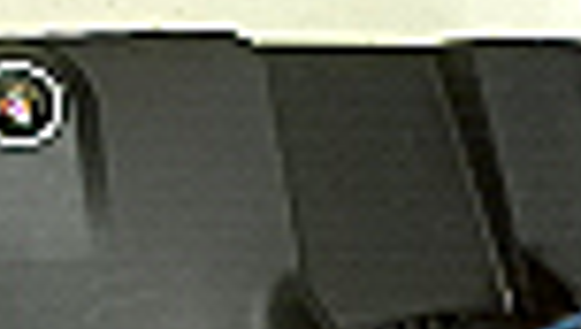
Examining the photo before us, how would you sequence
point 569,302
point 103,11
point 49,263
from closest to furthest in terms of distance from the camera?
1. point 49,263
2. point 569,302
3. point 103,11

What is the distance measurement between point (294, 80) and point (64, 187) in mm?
209

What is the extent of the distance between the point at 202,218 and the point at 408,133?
0.21 meters

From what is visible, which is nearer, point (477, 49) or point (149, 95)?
point (149, 95)

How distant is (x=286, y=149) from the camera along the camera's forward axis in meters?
0.54

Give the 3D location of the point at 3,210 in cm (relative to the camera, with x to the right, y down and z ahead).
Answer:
(-17.4, 2.8, 42.8)

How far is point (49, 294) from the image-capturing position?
1.391 ft

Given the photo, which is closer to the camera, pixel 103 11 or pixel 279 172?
pixel 279 172

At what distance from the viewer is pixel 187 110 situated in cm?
48.7

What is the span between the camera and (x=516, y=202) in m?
0.56

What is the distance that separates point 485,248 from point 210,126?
0.826 ft

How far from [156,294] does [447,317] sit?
0.23 metres

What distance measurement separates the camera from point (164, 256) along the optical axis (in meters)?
0.45

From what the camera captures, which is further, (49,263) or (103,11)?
(103,11)

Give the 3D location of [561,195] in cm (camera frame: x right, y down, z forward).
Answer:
(23.2, 2.6, 58.3)

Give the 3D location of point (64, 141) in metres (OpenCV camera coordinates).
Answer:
(-0.143, -0.014, 0.452)

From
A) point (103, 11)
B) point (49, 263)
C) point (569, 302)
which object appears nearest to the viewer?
point (49, 263)

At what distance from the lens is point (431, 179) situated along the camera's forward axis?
1.904 ft

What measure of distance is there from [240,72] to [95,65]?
0.329 ft

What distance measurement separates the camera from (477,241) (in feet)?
1.88

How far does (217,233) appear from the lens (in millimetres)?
466

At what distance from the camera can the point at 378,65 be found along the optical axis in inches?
24.01

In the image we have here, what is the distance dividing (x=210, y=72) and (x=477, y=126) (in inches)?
9.26
